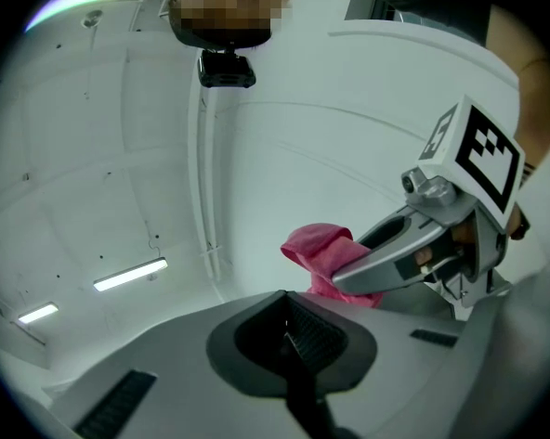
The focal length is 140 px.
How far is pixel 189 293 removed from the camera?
97.52 inches

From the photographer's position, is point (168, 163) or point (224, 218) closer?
point (168, 163)

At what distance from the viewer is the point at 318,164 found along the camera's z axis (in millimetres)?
831

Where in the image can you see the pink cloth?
(325, 261)

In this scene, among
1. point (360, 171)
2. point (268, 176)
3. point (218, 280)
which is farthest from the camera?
point (218, 280)

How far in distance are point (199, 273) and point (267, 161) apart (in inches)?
109.23

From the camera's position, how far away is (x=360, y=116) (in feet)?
1.820

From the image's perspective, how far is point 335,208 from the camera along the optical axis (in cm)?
83.0

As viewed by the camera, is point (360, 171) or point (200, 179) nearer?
point (360, 171)

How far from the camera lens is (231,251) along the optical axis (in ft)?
7.929

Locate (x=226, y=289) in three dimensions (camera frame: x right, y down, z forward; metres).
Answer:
(-1.044, 1.470, 2.710)

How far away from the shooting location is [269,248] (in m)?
1.520

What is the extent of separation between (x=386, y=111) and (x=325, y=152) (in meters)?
0.394

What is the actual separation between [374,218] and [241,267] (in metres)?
2.206

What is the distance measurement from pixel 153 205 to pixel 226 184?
3.723 feet

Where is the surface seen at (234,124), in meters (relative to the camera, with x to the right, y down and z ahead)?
(-0.447, -1.040, 1.359)

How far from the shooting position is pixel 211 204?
67.43 inches

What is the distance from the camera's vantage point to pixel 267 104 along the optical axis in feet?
3.172
